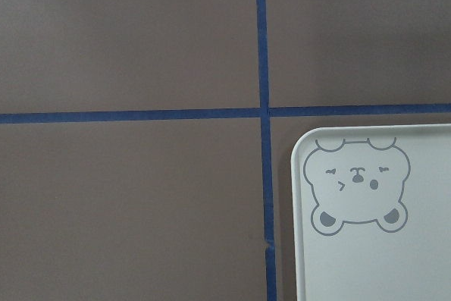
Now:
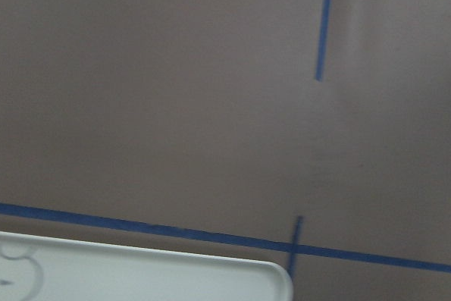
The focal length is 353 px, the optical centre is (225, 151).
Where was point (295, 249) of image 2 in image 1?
out of view
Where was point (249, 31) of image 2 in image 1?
out of view
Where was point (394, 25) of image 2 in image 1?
out of view
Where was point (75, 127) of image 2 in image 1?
[360, 30]
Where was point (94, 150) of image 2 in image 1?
[381, 47]
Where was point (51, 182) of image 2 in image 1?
[355, 81]
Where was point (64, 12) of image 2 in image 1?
out of view
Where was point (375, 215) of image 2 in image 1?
out of view
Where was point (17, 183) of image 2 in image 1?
[329, 87]
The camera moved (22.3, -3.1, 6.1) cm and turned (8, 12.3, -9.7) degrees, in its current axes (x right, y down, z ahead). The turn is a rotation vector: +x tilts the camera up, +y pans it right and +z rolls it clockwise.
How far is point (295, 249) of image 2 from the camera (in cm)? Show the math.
In image 1: out of view, so can't triangulate
Estimated depth ≈ 38.9 cm
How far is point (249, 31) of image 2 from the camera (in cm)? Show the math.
In image 1: out of view, so can't triangulate
Estimated depth ≈ 41.8 cm
